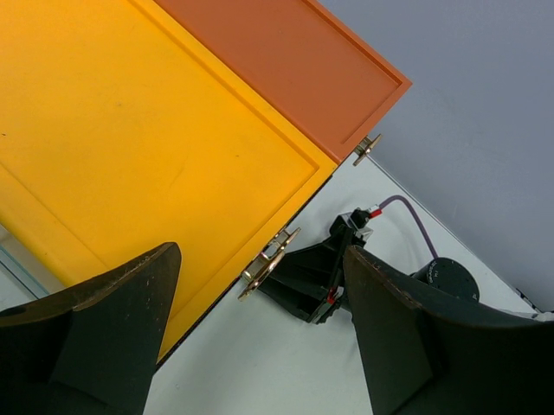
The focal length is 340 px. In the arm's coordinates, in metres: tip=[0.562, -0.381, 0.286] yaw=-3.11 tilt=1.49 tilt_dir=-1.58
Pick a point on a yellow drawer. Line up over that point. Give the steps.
Yellow drawer: pixel (137, 146)
Spot straight below the gripper: (243, 269)
Offset right in the image ≈ -0.063 m
Offset up in the image ≈ 0.061 m
Image right, in the arm's axes = (cos(yaw), sin(yaw)) = (cos(-3.11), sin(-3.11)) = (-1.000, -0.032)
Image up, in the arm's axes = (-sin(yaw), cos(yaw)) = (0.032, -1.000)
Move = offset right × image right + offset up × image up = -0.063 × (-1.000, -0.032) + 0.061 × (0.032, -1.000) = (0.065, -0.059) m
Target = tip + move = (0.562, -0.381) + (0.065, -0.059) = (0.627, -0.440) m
Length of the move = √(0.065² + (-0.059)²) = 0.088 m
Already lined up (within 0.02 m)? 0.088 ≥ 0.02, so no
